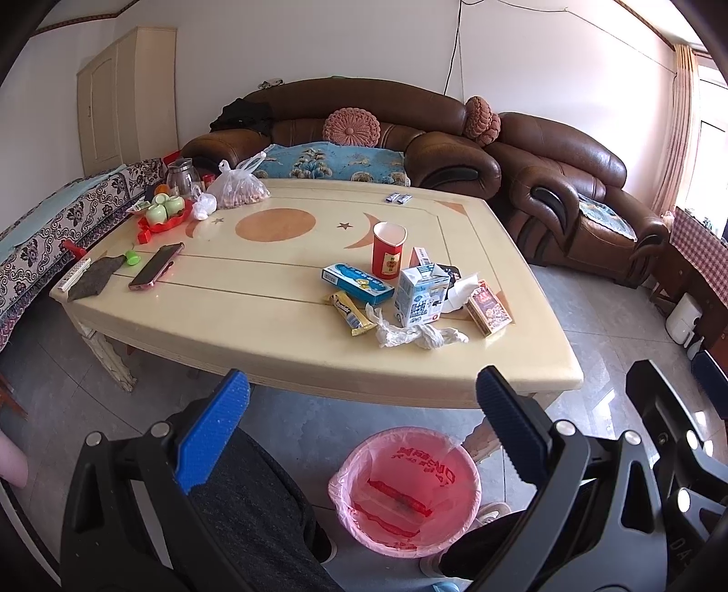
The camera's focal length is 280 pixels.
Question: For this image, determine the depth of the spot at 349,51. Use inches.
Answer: 60.7 in

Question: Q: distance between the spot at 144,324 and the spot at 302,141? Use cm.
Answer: 169.2 cm

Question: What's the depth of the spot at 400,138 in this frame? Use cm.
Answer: 161.8 cm

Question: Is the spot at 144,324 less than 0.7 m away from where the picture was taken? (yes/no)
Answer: yes

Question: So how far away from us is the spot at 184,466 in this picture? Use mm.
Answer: 57 mm

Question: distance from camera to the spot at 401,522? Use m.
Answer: 0.516 m

